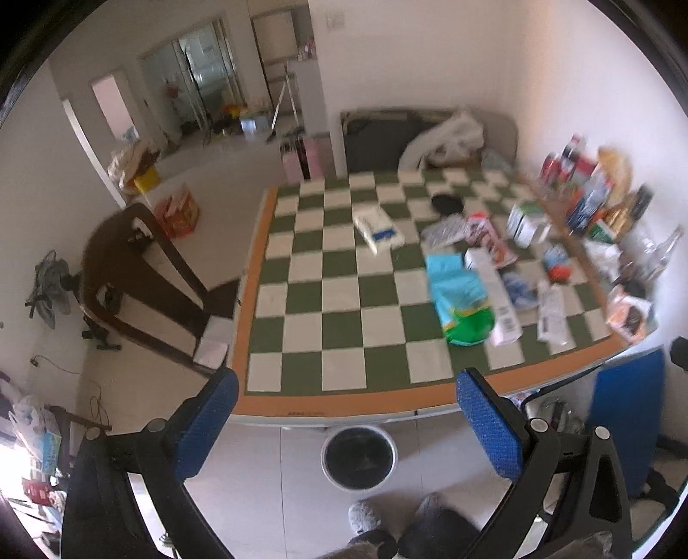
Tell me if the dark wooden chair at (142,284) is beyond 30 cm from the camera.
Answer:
Yes.
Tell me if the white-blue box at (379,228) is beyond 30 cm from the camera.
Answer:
Yes.
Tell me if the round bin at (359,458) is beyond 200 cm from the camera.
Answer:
No.
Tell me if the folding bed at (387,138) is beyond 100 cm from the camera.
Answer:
Yes.
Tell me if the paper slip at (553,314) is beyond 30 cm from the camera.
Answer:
Yes.
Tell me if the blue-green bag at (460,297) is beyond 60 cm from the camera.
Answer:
No.
